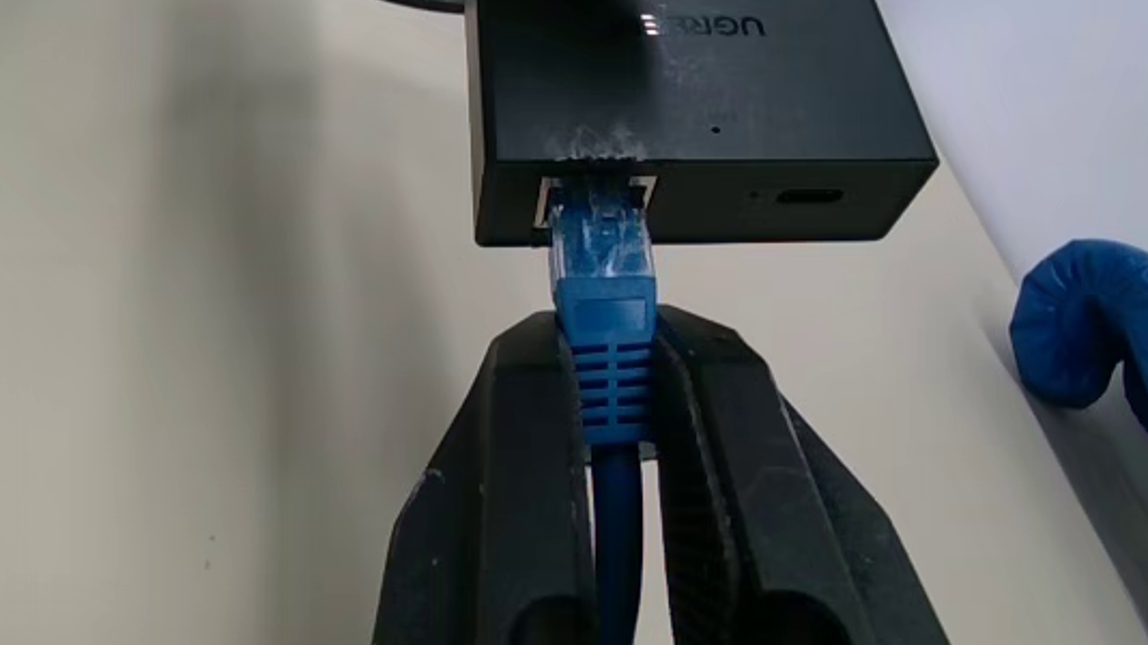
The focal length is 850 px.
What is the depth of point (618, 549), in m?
0.087
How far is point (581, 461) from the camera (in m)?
0.069
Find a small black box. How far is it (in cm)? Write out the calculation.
Location: (710, 61)
Endpoints: (472, 81), (904, 76)
Span in the image = √((904 - 472)² + (81 - 76)²) = 432 px
True span ≈ 6.0 cm
Distance = focal length × true span / span in the image = 850 × 6.0 / 432 = 11.8 cm
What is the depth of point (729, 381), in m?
0.078
